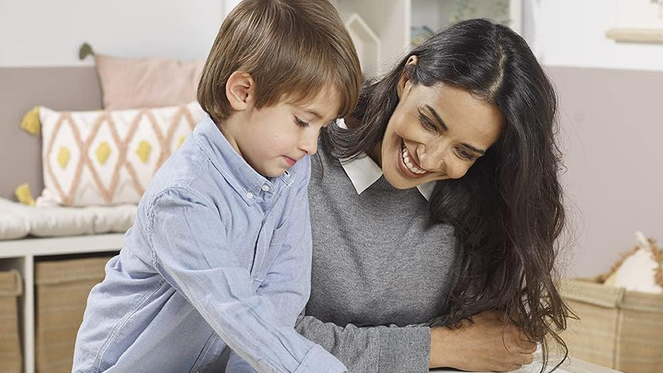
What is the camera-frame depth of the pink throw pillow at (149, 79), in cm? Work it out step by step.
Opposite edges: (95, 66), (201, 71)
Physical size across the view ≈ 34.3 cm
Size in pixels = √((201 - 95)² + (71 - 66)²) = 106 px
Focal length ≈ 1310 px
Distance = focal length · physical size / size in pixels = 1310 · 34.3 / 106 = 423.9 cm
